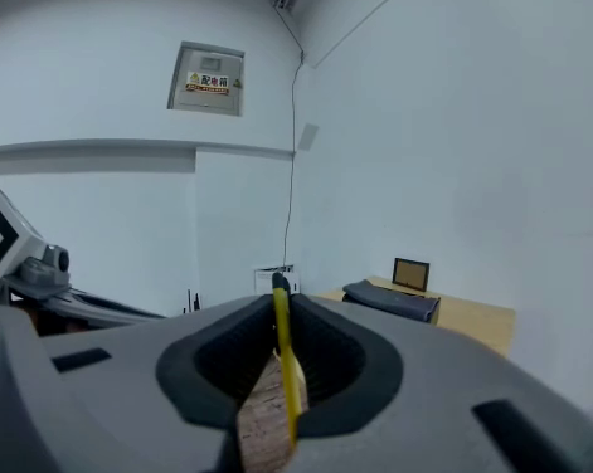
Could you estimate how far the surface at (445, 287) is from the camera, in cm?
The distance from the camera to the surface at (445, 287) is 61.6 cm.
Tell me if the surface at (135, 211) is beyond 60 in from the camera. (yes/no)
no
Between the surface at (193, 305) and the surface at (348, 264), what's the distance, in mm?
The segment joining the surface at (193, 305) and the surface at (348, 264) has a length of 960 mm.
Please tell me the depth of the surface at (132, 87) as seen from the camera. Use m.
Along the camera's viewing axis, the surface at (132, 87) is 0.654 m out.
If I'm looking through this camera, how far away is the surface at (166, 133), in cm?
From the lens, the surface at (166, 133) is about 80.7 cm away.
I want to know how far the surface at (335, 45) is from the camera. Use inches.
From the viewpoint of this photo, the surface at (335, 45) is 32.8 in away.
